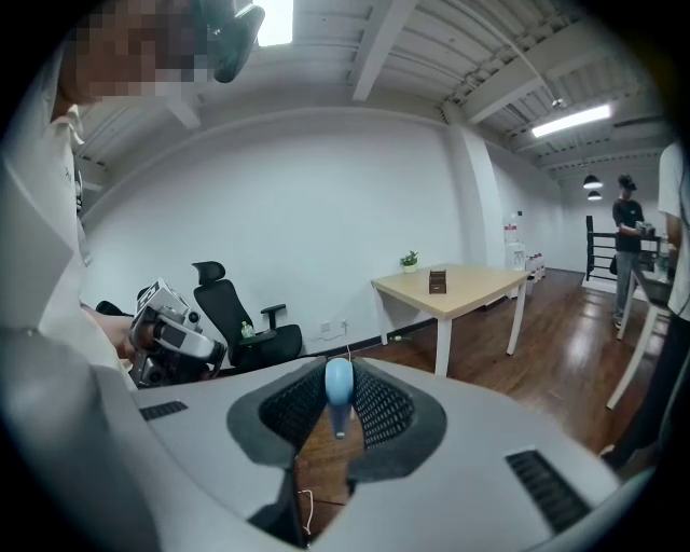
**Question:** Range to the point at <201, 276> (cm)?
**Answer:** 87.0 cm

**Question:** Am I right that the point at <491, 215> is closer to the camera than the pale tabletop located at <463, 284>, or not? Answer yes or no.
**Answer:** no

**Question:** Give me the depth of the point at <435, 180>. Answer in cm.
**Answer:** 160.7 cm

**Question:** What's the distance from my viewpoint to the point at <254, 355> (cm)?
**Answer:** 94.5 cm

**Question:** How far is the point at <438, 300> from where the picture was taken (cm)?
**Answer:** 80.0 cm

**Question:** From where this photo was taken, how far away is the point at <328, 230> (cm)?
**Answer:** 145.4 cm

